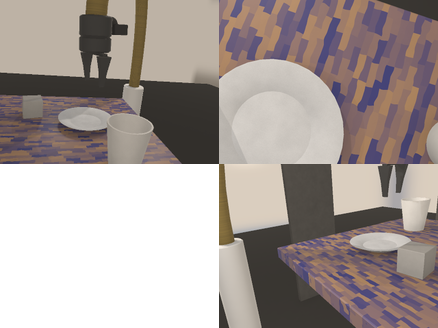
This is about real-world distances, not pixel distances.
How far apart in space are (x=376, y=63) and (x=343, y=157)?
4.17 inches

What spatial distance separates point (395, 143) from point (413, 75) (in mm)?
75

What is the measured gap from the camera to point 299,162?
219 millimetres

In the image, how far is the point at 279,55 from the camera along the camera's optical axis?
0.754ft

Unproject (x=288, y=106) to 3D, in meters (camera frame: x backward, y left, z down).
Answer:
(-0.223, 0.041, 0.025)

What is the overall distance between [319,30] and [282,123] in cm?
10.7

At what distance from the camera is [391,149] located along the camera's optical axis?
0.234 m

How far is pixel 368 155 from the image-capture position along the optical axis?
231 mm

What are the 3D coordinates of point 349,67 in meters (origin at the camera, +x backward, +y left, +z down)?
(-0.236, -0.022, -0.016)

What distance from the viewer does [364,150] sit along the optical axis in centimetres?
23.1

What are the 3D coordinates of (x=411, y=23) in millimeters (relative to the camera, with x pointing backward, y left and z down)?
(-245, -91, -65)

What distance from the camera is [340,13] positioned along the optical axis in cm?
23.9

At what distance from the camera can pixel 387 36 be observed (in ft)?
0.794

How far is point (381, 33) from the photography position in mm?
242

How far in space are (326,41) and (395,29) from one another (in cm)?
7.8

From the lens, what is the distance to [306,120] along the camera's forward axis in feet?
0.734
